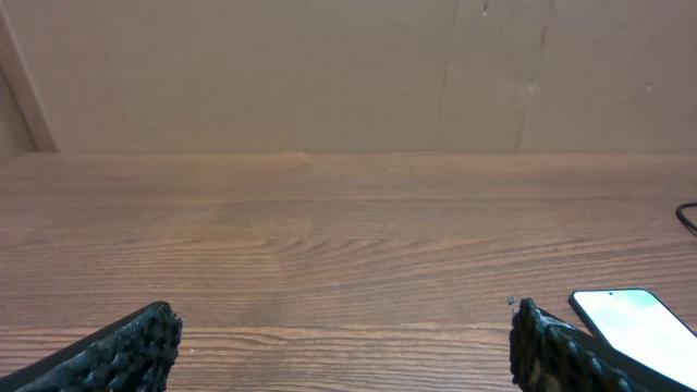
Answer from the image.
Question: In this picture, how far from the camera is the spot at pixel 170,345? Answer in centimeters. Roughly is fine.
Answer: The camera is separated from the spot at pixel 170,345 by 9 cm.

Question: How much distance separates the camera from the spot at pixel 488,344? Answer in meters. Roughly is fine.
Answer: Looking through the camera, the spot at pixel 488,344 is about 0.29 m away.

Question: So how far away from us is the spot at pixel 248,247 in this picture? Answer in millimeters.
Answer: The spot at pixel 248,247 is at a depth of 396 mm.

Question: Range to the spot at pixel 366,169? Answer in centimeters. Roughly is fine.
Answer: The spot at pixel 366,169 has a depth from the camera of 57 cm.

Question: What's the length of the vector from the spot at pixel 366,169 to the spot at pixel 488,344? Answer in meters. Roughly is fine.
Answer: As the crow flies, the spot at pixel 366,169 to the spot at pixel 488,344 is 0.34 m.

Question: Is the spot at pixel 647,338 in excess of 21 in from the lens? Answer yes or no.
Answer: No

